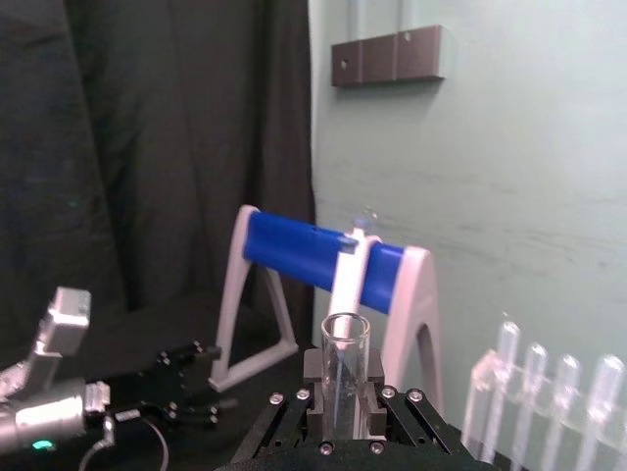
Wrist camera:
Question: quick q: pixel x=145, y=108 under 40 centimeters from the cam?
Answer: no

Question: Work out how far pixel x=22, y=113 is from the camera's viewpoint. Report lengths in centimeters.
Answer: approximately 63.2 centimeters

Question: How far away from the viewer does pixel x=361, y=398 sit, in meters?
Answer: approximately 0.137 meters

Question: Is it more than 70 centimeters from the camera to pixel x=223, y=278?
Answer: yes

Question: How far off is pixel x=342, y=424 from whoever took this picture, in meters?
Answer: approximately 0.137 meters

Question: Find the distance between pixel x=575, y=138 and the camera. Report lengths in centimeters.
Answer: approximately 60.9 centimeters

